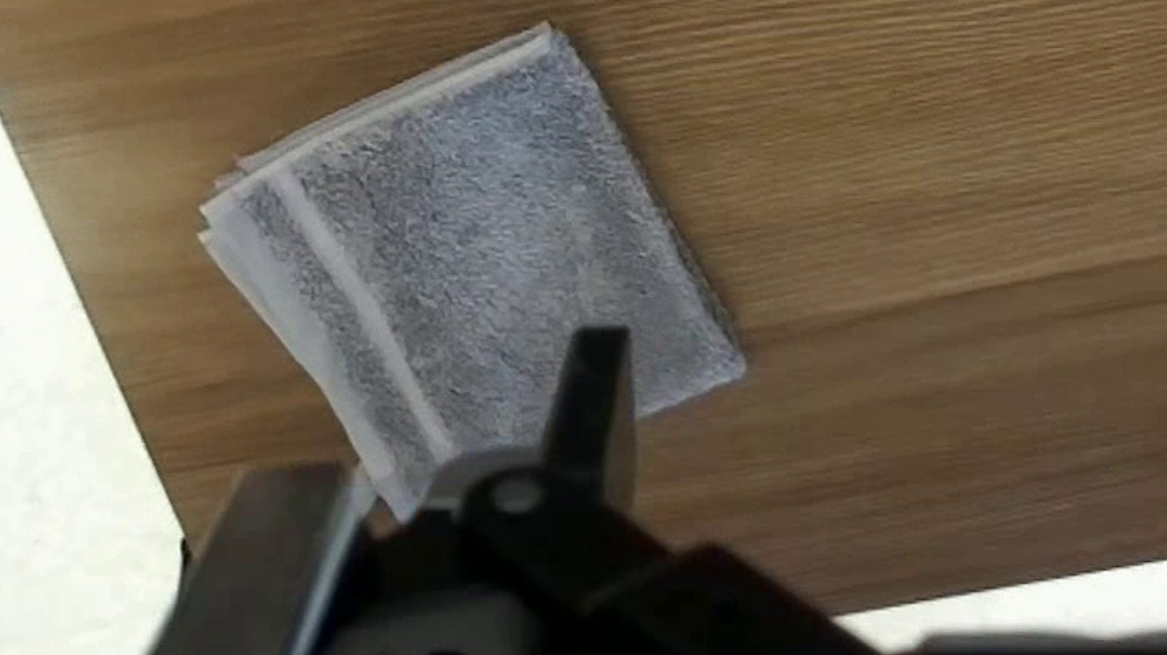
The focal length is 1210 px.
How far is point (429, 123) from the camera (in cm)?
45.8
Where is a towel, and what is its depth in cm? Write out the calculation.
Pixel: (464, 235)
Edge pixels: (304, 369), (647, 187)
Size in the image = √((647 − 304)² + (369 − 187)²) = 388 px
Real size ≈ 16.0 cm
Depth = focal length × real size / size in the image = 1210 × 16.0 / 388 = 49.9 cm
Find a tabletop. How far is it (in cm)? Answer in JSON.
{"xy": [1108, 50], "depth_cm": 47.4}
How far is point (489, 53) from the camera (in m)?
0.448
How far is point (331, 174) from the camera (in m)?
0.470
